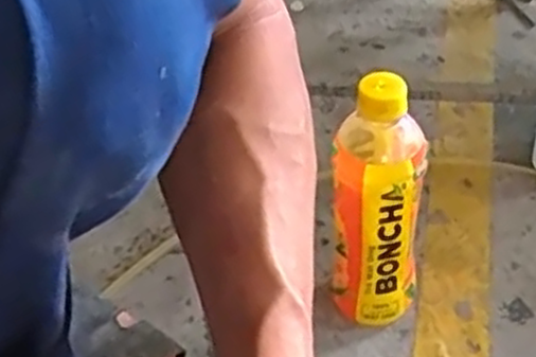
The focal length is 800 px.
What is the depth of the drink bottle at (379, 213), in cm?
57.1
